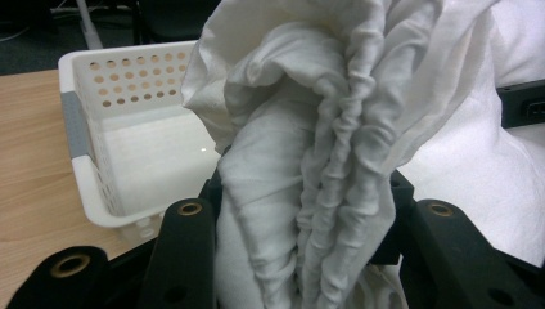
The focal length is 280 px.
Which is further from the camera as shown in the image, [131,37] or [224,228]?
[131,37]

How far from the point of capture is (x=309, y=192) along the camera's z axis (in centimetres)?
7.6

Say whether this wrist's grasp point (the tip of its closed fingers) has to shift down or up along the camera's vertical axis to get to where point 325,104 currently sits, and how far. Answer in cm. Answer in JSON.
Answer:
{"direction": "up", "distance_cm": 2.0}

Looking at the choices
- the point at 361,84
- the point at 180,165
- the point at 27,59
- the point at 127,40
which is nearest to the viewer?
the point at 361,84

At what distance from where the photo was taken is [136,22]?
89.7cm

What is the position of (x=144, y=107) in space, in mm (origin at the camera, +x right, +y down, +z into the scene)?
(-157, -58, 341)

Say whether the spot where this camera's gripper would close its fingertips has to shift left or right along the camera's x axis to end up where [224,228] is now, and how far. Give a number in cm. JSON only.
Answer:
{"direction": "left", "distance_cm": 2.3}

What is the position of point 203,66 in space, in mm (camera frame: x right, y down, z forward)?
(-24, -31, 97)

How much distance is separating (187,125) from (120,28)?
68.10 inches

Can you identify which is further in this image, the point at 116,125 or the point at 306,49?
the point at 116,125

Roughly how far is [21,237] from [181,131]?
17.3 centimetres

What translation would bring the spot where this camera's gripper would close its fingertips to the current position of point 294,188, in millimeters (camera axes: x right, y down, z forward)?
(-3, 2, -33)

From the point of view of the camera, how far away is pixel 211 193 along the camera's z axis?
0.08 m

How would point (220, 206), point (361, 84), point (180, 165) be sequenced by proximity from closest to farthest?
point (361, 84)
point (220, 206)
point (180, 165)

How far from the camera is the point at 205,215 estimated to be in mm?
71

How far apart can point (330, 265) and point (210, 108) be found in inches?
2.48

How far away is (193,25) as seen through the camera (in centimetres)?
92.2

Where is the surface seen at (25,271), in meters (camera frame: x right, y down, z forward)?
(-0.187, 0.088, 0.210)

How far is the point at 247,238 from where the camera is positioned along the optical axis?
76mm

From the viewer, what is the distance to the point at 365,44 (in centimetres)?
6.0

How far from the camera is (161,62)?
1.043ft

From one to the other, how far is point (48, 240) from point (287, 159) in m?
0.25

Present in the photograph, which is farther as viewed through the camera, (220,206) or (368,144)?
(220,206)

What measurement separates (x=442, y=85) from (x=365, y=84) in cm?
2.1

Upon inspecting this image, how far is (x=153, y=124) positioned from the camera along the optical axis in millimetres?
335

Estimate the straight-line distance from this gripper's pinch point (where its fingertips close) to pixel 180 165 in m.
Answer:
0.22
